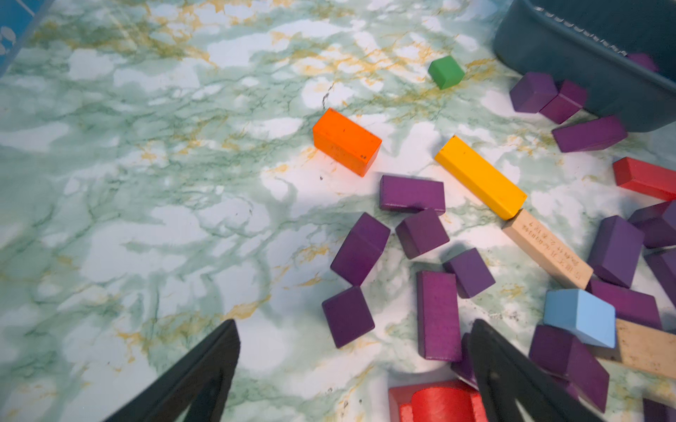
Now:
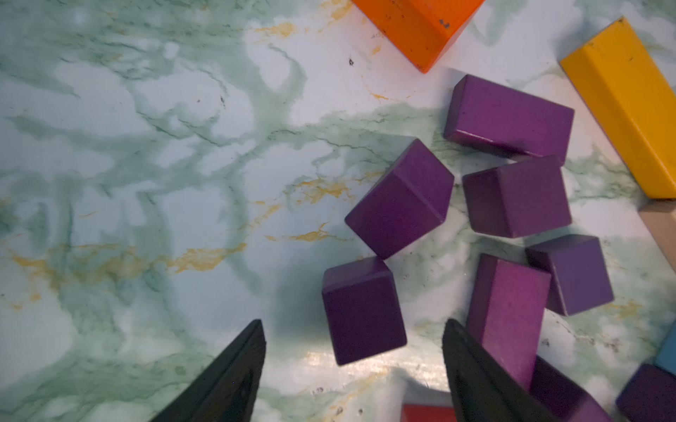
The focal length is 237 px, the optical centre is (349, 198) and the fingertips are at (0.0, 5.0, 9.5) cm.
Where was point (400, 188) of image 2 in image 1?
[357, 239]
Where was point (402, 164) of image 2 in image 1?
[357, 226]
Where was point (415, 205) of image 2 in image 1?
[367, 248]
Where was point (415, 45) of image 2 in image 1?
[354, 165]
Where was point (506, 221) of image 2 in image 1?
[416, 247]
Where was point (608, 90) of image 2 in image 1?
[459, 169]
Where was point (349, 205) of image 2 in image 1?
[331, 257]
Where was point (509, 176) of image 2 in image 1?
[412, 222]
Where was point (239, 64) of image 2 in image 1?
[259, 190]
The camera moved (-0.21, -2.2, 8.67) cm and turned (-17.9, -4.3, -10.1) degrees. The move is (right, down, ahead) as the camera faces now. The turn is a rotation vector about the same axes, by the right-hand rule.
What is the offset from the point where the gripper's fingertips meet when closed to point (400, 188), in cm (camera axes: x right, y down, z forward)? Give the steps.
Match in image 1: (357, 239)
Lens distortion: small
With the camera's turn undone = (357, 239) rotated by (17.9, 4.3, 10.1) degrees = (374, 167)
Shift in x = 374 - 400 = -26 px
Pixels from centre = 374 - 349 = 25 px
Depth = (focal length * move right - pixels from centre * move ahead) / shift = (237 * (-0.21) - 25 * 8.67) / (-26) = (-49.77 - 216.75) / (-26) = -266.52 / (-26) = 10.3 cm
Right of the camera = (x - centre x) * depth / focal length = (400 - 349) * 10.3 / 237 = 2.2 cm
Down from the camera = (y - centre y) * depth / focal length = (188 - 198) * 10.3 / 237 = -0.4 cm
Offset = (right, down, depth) - fingertips = (2.2, -0.4, 10.3) - (0.0, 5.0, 9.5) = (2.2, -5.4, 0.8) cm
Would closing now pinch that exact spot? no
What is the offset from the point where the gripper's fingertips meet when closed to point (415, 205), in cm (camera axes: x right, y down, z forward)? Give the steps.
Match in image 1: (367, 248)
Lens distortion: small
With the camera's turn undone = (367, 248) rotated by (17.9, 4.3, 10.1) degrees = (382, 178)
Shift in x = 382 - 415 = -33 px
Pixels from centre = 382 - 349 = 33 px
Depth = (focal length * move right - pixels from centre * move ahead) / shift = (237 * (-0.21) - 33 * 8.67) / (-33) = (-49.77 - 286.11) / (-33) = -335.88 / (-33) = 10.2 cm
Right of the camera = (x - centre x) * depth / focal length = (415 - 349) * 10.2 / 237 = 2.8 cm
Down from the camera = (y - centre y) * depth / focal length = (205 - 198) * 10.2 / 237 = 0.3 cm
Offset = (right, down, depth) - fingertips = (2.8, 0.3, 10.2) - (0.0, 5.0, 9.5) = (2.8, -4.7, 0.7) cm
Would closing now pinch that exact spot? no
